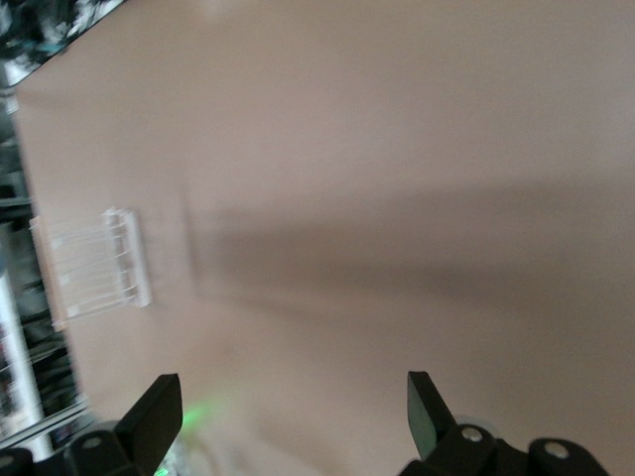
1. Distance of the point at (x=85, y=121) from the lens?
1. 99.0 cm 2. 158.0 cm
1
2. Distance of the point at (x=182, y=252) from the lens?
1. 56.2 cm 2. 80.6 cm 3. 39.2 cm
2
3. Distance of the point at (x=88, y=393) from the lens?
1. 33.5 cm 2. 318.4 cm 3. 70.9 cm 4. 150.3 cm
4
